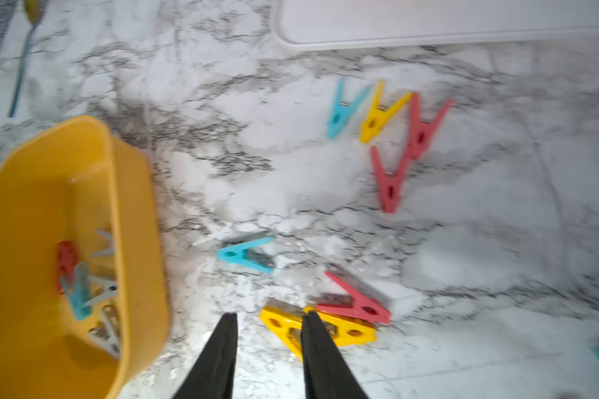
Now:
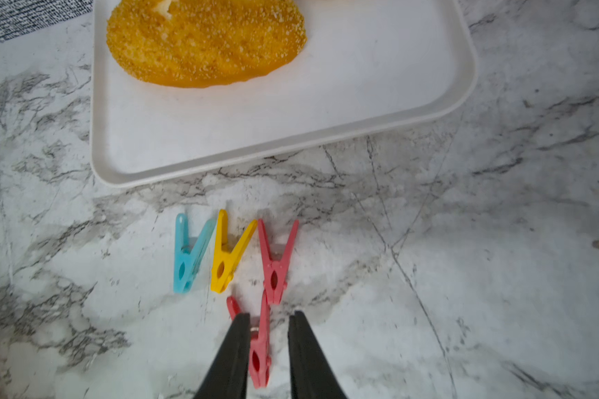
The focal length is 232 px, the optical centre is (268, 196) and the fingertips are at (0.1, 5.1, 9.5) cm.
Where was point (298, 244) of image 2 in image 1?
[443, 122]
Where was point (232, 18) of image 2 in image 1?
out of view
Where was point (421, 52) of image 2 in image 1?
out of view
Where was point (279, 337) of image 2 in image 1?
[406, 187]
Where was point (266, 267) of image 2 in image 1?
[414, 130]
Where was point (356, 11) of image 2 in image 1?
out of view
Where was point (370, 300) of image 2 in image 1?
[502, 175]
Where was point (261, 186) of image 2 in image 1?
[418, 71]
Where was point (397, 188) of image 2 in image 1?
[555, 93]
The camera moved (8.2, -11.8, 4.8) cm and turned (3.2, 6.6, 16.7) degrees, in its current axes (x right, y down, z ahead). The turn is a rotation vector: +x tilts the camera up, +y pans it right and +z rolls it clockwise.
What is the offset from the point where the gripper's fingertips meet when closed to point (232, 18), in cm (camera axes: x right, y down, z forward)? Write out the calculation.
Same point in image 1: out of view, so can't triangulate
Estimated depth ≈ 15.8 cm
Right of the camera ≈ -2.5 cm
Down from the camera ≈ -11.3 cm
From the fingertips = (right, down, depth) − fingertips = (-2.5, -11.3, 15.8) − (0.1, 5.1, 9.5) = (-2.6, -16.4, 6.3) cm
Between the fingers? no
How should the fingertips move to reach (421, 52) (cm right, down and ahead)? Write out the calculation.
Same point in image 1: out of view, so can't triangulate
Estimated depth ≈ 17.4 cm
Right of the camera ≈ 11.5 cm
Down from the camera ≈ -10.1 cm
From the fingertips = (right, down, depth) − fingertips = (11.5, -10.1, 17.4) − (0.1, 5.1, 9.5) = (11.4, -15.2, 7.9) cm
Between the fingers? no
